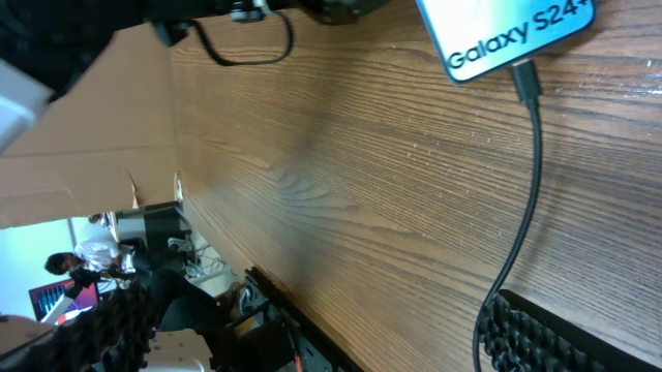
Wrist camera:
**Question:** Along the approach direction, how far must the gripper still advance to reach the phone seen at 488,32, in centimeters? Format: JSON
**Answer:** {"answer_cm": 13.8}

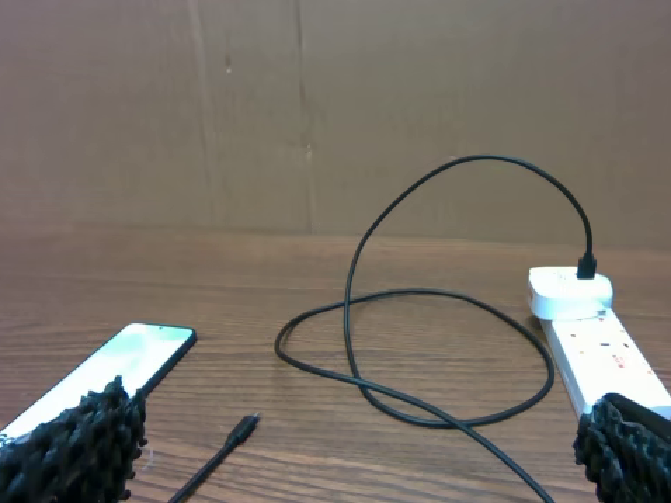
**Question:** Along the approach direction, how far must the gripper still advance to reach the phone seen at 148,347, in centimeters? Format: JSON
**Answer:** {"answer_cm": 25.6}

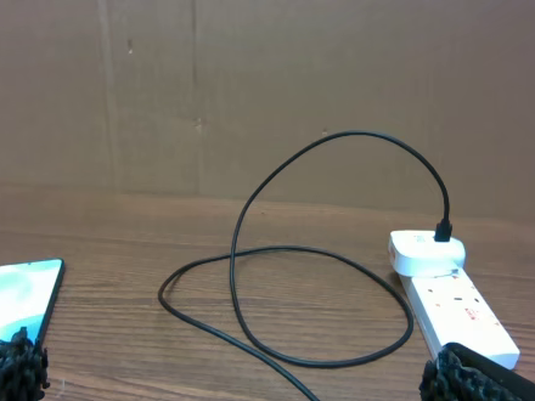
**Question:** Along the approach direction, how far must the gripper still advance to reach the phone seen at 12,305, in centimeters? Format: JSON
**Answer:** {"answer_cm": 23.7}

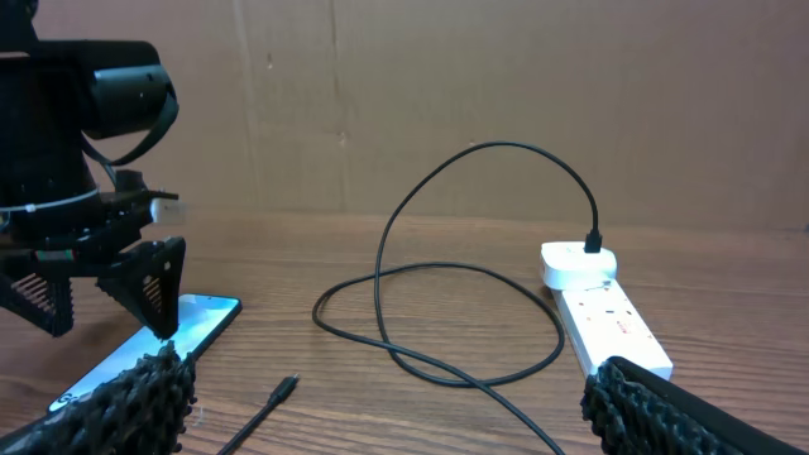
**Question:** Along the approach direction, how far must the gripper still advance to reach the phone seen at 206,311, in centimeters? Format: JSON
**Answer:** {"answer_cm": 26.3}

